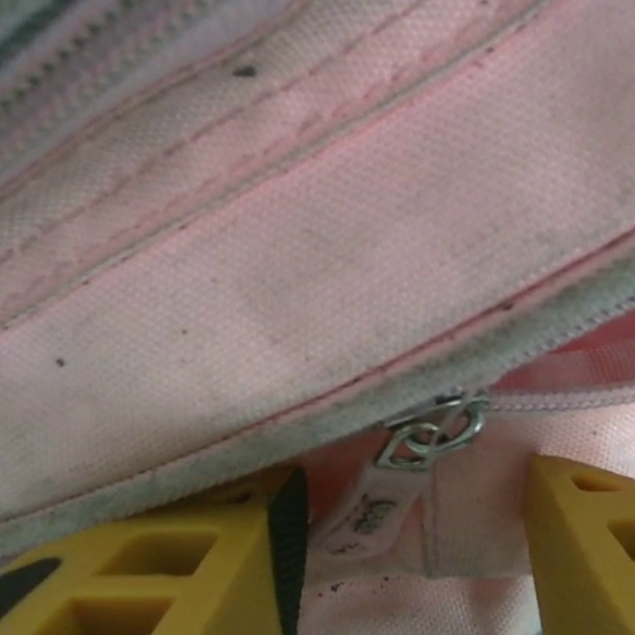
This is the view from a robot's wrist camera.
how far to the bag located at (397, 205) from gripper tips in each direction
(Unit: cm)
0.1 cm to the left, then 5.2 cm up, then 1.2 cm back.

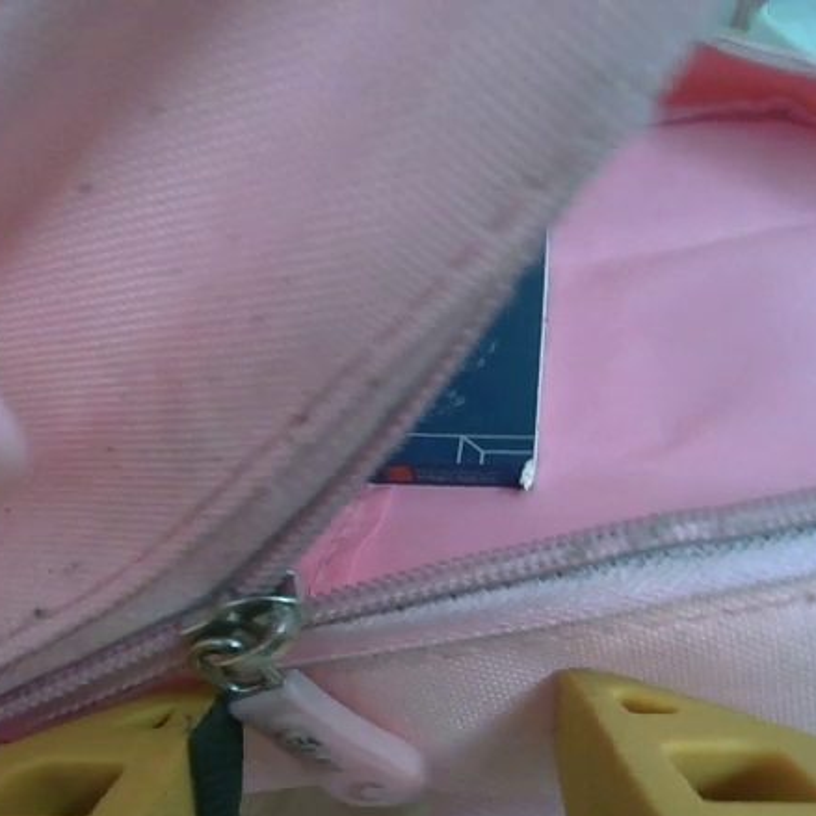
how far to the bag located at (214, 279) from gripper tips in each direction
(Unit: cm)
1.7 cm to the left, then 5.5 cm up, then 0.0 cm forward.

